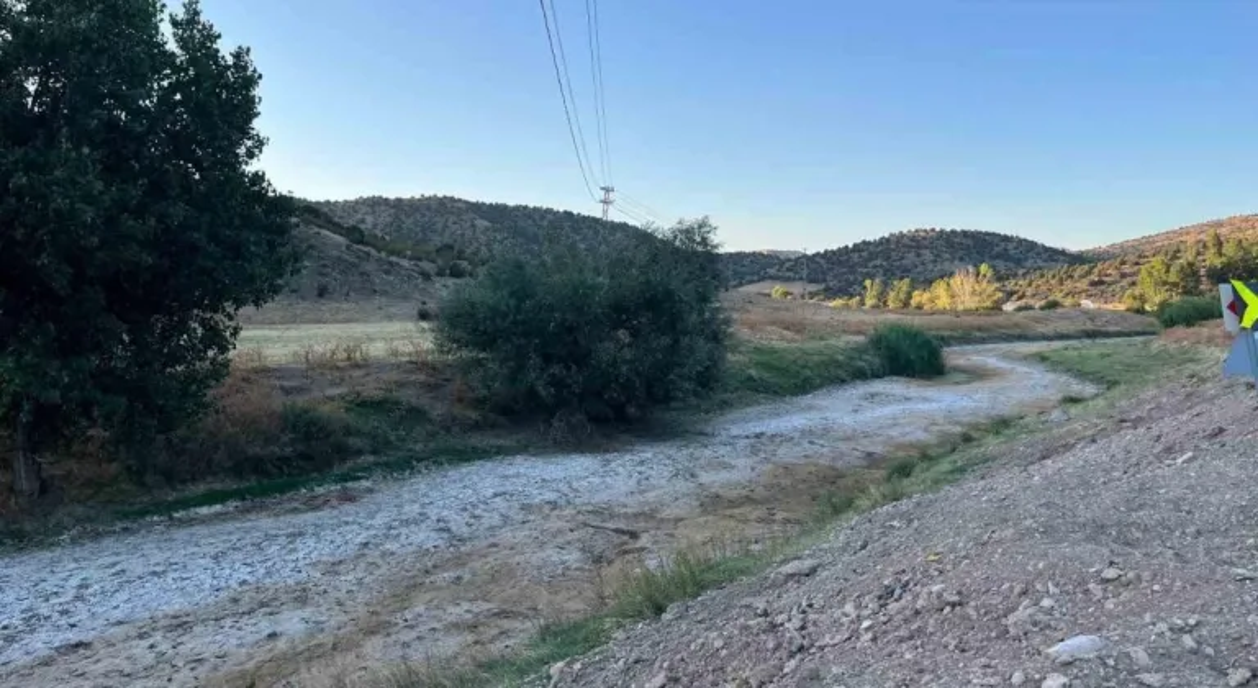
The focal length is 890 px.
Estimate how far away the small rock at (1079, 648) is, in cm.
443.4
